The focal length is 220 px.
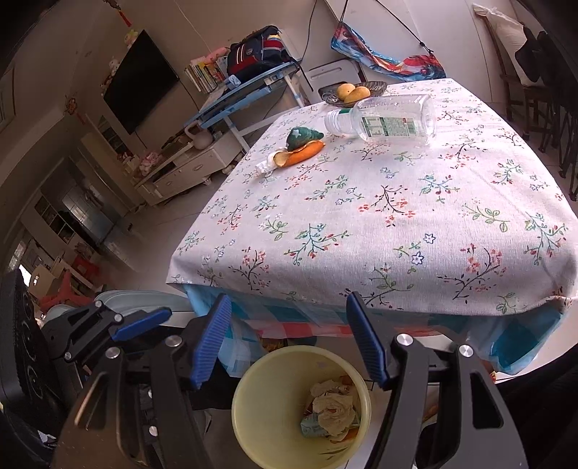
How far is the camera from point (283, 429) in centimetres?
32.4

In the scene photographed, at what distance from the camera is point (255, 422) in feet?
0.941

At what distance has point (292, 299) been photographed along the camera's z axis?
0.214 metres

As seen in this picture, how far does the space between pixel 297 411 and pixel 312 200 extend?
1.542 ft

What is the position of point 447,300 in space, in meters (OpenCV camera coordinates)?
(0.125, 0.046, 0.138)

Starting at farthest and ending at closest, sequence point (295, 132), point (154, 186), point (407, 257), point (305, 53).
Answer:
point (154, 186) > point (305, 53) > point (295, 132) > point (407, 257)

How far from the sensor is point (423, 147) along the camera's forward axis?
204 mm

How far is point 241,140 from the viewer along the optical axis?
62.20 inches

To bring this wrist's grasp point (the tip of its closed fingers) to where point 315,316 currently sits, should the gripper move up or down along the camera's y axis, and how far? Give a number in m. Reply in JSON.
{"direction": "down", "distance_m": 0.058}

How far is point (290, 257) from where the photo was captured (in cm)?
19.1

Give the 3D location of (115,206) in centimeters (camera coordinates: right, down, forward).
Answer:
(-346.8, -71.5, 340.9)

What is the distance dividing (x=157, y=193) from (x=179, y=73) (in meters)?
1.375

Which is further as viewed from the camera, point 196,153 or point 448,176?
point 196,153

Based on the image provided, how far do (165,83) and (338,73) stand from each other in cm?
150.9

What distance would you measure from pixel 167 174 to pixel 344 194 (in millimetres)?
2170

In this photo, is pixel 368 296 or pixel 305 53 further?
pixel 305 53

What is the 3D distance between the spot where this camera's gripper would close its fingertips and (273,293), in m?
0.094

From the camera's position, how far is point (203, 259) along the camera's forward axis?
26.1cm

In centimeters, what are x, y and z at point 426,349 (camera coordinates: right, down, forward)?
(5.1, 4.0, 6.5)

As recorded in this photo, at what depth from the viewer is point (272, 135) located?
18.37 inches

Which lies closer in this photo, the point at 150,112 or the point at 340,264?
the point at 340,264

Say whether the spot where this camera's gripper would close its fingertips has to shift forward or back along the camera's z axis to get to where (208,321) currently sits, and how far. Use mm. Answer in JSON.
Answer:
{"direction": "back", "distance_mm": 41}

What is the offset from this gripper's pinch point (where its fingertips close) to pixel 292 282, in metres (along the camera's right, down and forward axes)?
(0.002, 0.000, 0.068)

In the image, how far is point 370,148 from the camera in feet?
0.834

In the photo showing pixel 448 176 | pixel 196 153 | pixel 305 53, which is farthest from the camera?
pixel 196 153

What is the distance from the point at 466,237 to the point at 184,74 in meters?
2.110

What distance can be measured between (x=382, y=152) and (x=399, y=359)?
24.0 centimetres
